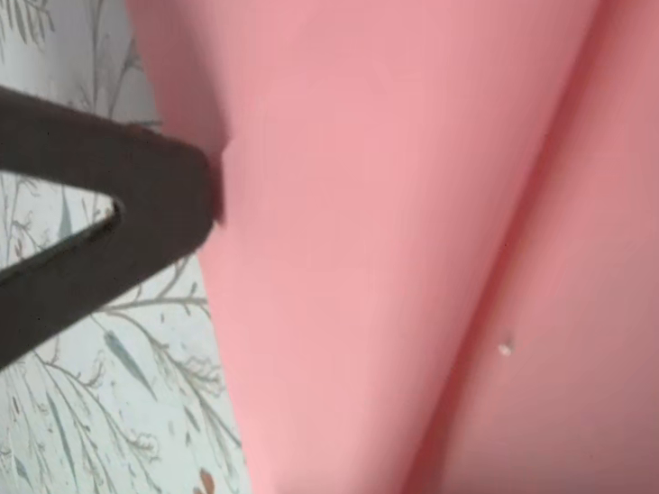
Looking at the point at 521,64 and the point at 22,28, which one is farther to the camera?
the point at 22,28

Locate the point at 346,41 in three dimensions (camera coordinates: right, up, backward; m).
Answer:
(0.002, 0.023, -0.071)

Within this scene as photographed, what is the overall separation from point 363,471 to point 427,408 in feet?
0.053

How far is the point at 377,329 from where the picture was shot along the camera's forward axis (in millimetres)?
79

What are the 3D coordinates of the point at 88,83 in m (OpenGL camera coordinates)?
(-0.057, 0.036, -0.139)

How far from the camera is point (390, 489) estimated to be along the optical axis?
0.271 feet

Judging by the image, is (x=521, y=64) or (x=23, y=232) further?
(x=23, y=232)

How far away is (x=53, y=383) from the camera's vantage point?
0.203m

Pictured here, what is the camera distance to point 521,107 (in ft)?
0.192

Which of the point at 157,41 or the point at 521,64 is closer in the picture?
the point at 521,64

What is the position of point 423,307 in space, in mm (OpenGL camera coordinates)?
(11, -7, -73)

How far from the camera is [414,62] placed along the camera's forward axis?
0.065 metres

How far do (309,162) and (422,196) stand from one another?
19 mm

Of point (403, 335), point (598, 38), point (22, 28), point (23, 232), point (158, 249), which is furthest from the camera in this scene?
point (23, 232)

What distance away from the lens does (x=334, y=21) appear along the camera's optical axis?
7.2cm

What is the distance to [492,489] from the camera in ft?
0.233

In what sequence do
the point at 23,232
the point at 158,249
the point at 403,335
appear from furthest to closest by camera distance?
the point at 23,232 → the point at 158,249 → the point at 403,335

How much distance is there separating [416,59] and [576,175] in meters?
0.020

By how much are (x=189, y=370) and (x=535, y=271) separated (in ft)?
0.271

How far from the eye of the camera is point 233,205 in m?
0.102

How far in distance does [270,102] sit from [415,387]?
0.042m

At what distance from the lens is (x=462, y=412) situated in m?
0.072

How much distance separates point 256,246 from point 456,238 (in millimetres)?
40
